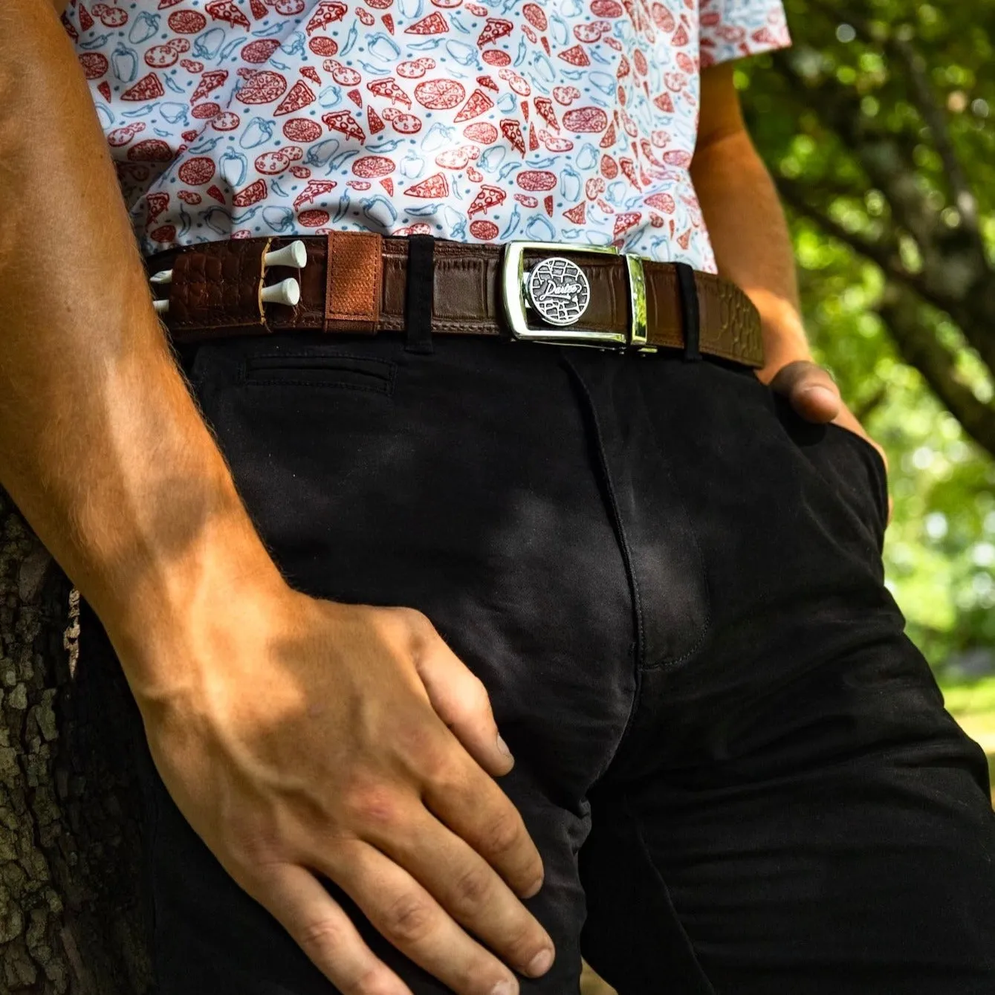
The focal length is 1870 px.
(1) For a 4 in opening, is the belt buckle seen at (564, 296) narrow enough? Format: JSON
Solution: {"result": true}
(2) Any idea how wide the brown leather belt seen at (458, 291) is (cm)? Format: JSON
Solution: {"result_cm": 3.6}
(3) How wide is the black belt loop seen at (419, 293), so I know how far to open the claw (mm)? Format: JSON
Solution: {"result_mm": 11}
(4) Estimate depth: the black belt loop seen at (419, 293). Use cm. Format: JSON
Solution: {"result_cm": 73.7}
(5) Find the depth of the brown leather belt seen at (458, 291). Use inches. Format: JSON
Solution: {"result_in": 29.2}
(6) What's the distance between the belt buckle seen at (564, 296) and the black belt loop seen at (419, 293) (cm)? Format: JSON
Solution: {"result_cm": 6.0}
